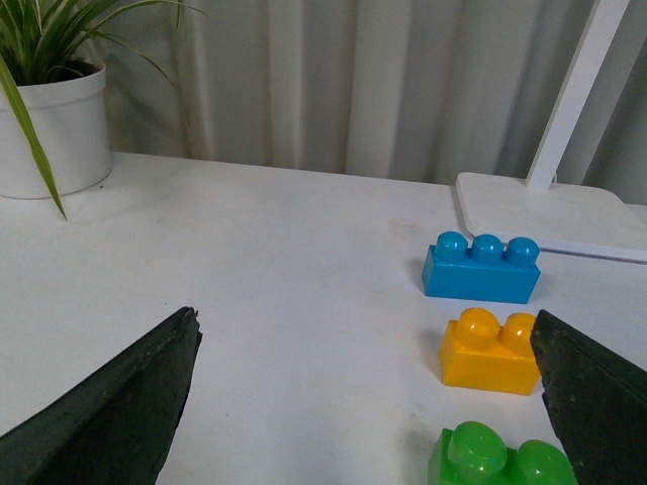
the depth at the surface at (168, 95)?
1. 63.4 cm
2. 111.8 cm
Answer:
1
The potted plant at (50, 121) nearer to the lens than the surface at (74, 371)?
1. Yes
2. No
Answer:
2
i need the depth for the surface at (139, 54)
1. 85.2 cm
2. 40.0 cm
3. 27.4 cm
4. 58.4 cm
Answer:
4
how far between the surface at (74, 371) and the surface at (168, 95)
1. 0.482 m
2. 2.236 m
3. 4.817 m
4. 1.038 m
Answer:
1
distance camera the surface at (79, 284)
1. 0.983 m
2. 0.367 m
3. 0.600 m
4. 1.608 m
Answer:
2
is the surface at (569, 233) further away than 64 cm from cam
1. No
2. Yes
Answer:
1
